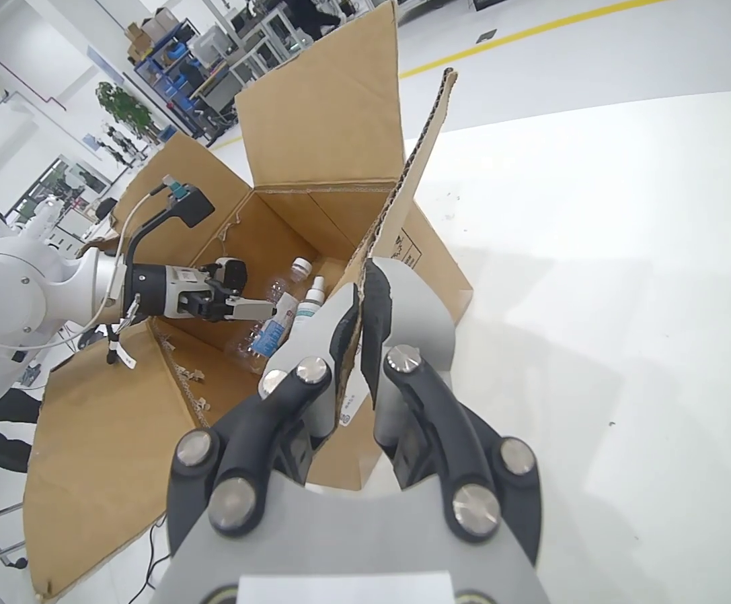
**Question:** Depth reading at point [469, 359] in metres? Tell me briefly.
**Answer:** I'd estimate 0.320 m.

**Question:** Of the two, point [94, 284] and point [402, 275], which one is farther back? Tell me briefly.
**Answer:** Farther: point [94, 284]

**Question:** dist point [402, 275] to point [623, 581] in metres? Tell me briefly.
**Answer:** Close to 0.248 m.

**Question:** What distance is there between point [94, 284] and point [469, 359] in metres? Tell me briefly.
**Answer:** Roughly 0.363 m in a straight line.

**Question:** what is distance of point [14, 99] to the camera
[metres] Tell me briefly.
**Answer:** I'd say 4.726 m.

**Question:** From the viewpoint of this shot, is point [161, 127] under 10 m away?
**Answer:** yep

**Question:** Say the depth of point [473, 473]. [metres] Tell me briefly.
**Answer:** 0.063 m.

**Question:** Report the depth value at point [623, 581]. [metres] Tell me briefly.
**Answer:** I'd estimate 0.188 m.

